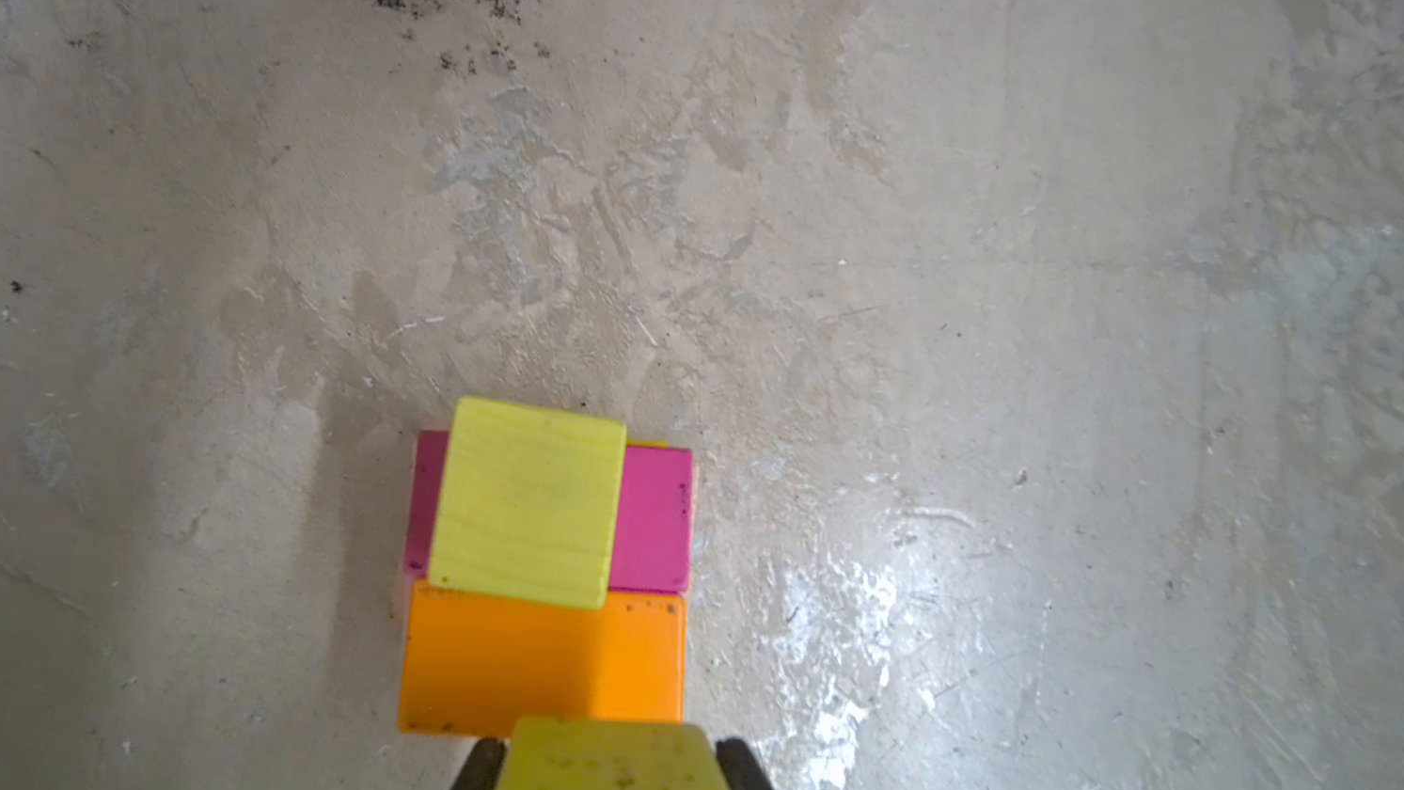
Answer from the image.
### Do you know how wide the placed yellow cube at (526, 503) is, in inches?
1.2 in.

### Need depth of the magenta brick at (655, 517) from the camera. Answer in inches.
5.4 in.

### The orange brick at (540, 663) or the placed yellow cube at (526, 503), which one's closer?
The placed yellow cube.

